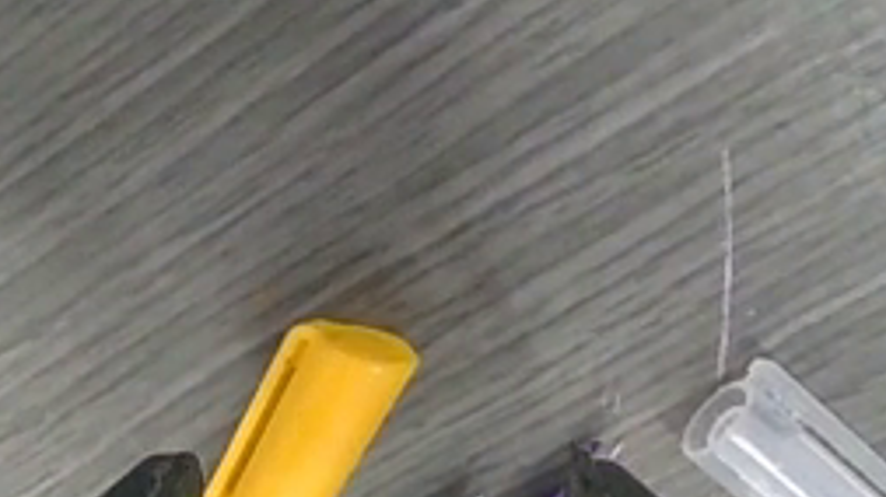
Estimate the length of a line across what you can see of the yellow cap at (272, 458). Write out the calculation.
Real span ~ 1.4 cm
Opposite edges: (236, 437), (335, 496)
Span in the image = sqrt((335 - 236)**2 + (496 - 437)**2) = 115 px
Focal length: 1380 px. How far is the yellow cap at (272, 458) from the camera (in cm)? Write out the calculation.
Depth = focal length * real span / span in the image = 1380 * 1.4 / 115 = 16.8 cm
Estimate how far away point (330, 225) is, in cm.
15.9
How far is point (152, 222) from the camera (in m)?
0.16
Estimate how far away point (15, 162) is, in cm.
15.9
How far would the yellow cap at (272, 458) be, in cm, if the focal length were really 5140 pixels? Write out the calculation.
Depth = focal length * real span / span in the image = 5140 * 1.4 / 115 = 62.6 cm
